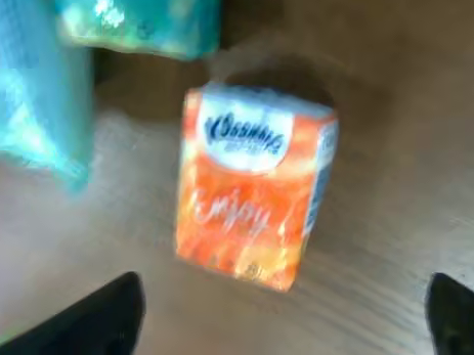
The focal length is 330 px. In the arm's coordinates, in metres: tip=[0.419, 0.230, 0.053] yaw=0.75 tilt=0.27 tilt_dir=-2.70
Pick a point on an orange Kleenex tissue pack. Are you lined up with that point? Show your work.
Orange Kleenex tissue pack: pixel (254, 186)
Going straight down, the gripper lands at: (304, 233)
Error right in the picture ≈ -0.018 m
Error up in the picture ≈ 0.017 m
Picture right, in the arm's axes = (cos(yaw), sin(yaw)) = (cos(0.75), sin(0.75)) = (0.732, 0.682)
Picture up, in the arm's axes = (-sin(yaw), cos(yaw)) = (-0.682, 0.732)
Move = error right × picture right + error up × picture up = -0.018 × (0.732, 0.682) + 0.017 × (-0.682, 0.732) = (-0.025, 0.000) m
Goal = tip + move = (0.419, 0.230) + (-0.025, 0.000) = (0.394, 0.230) m
Distance to move = √((-0.025)² + 0.000²) = 0.025 m
Lined up (within 0.02 m)? 0.025 ≥ 0.02, so no
